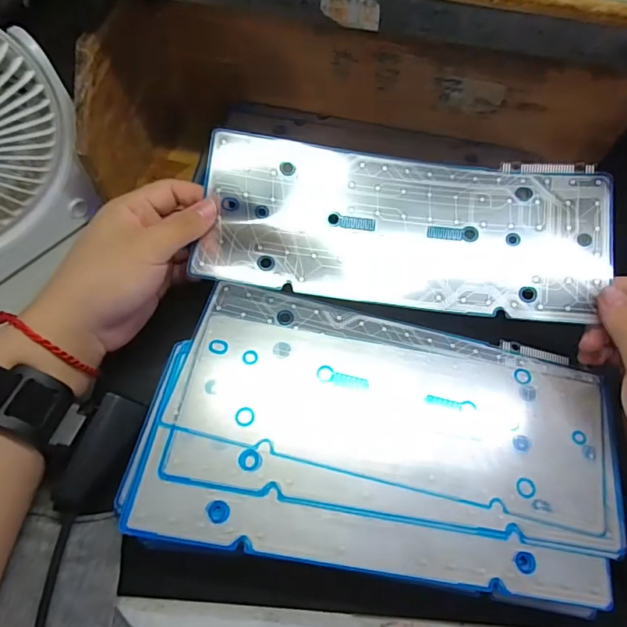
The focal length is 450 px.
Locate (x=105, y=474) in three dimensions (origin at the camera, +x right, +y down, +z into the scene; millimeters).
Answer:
(-132, 104, 301)

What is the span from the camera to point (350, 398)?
29.7 cm

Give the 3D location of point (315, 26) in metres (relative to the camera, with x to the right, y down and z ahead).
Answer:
(0.003, -0.237, 0.377)

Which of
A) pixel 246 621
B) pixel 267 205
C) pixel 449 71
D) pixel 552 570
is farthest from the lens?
pixel 449 71

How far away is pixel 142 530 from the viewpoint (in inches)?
10.29

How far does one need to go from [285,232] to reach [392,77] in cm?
19.3

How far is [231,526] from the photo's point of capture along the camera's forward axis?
0.263 metres

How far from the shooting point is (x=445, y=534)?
26.0cm

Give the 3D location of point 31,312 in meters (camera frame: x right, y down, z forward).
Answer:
(-0.172, -0.001, 0.293)

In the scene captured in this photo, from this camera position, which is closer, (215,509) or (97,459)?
(215,509)

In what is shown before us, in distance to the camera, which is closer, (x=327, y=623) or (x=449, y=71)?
(x=327, y=623)

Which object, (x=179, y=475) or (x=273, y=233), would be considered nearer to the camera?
(x=179, y=475)

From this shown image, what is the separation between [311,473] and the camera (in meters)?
0.276

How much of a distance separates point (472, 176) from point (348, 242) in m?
0.104

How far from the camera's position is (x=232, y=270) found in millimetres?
314

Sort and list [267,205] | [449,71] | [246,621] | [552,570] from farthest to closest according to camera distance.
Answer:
[449,71] > [267,205] > [246,621] > [552,570]

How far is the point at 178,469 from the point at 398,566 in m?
0.140

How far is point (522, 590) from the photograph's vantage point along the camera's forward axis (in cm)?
24.9

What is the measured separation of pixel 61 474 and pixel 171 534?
0.277 feet

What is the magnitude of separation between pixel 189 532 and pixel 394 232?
0.231m

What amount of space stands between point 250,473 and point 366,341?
0.374ft

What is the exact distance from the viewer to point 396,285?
0.310 metres

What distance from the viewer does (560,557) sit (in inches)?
10.01
